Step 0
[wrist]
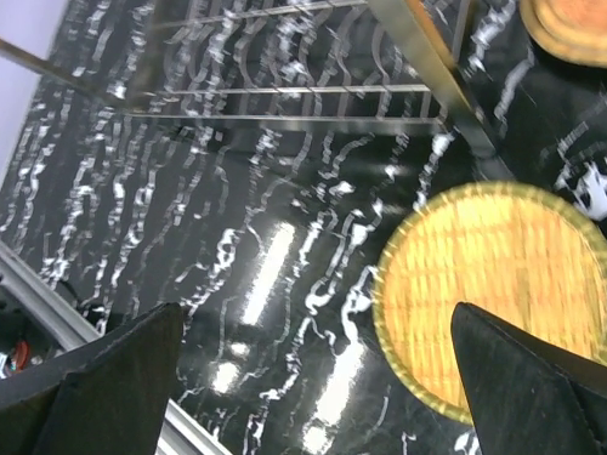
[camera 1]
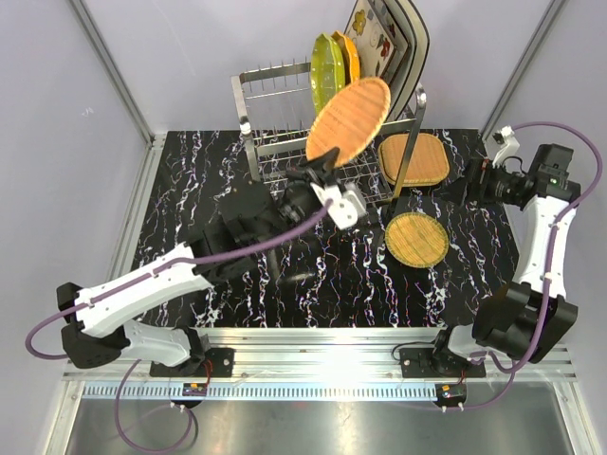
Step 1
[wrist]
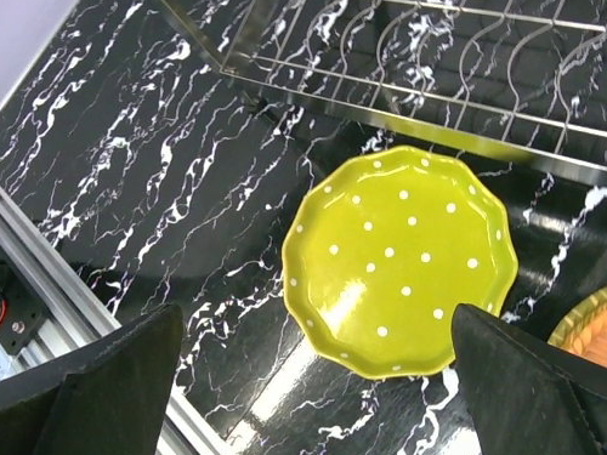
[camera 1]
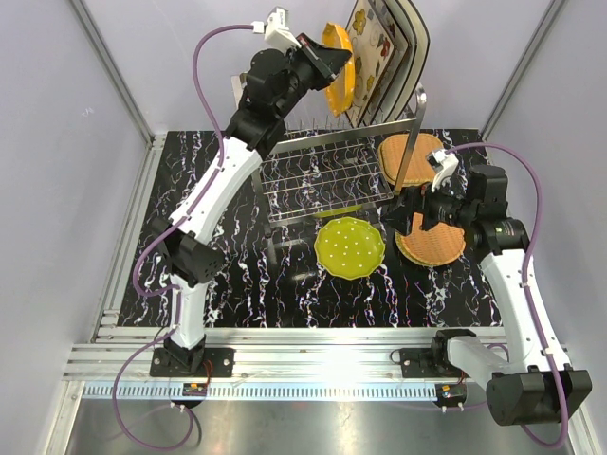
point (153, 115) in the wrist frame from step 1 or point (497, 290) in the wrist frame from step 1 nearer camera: Point (497, 290) in the wrist frame from step 1
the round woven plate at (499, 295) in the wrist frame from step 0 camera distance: 34.8 centimeters
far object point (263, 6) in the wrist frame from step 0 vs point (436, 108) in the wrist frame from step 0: Point (263, 6) in the wrist frame from step 0
